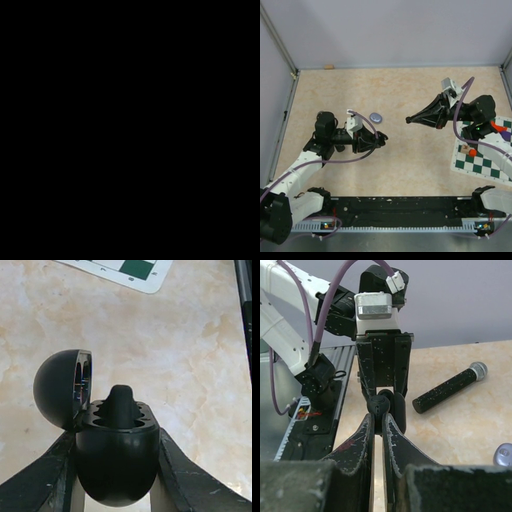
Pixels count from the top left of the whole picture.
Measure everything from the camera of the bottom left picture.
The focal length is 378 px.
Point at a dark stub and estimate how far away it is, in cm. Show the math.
Position in the image: (120, 404)
Opposite edges: (98, 407), (138, 407)
Span in pixels = 138 - 98 = 40 px
True span ≈ 1.2 cm
Depth = focal length × true span / span in pixels = 378 × 1.2 / 40 = 11.3 cm
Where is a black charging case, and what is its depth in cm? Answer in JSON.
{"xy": [117, 459], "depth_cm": 9.9}
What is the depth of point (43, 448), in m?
0.338
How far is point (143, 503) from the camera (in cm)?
32.0
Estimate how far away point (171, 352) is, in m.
0.416
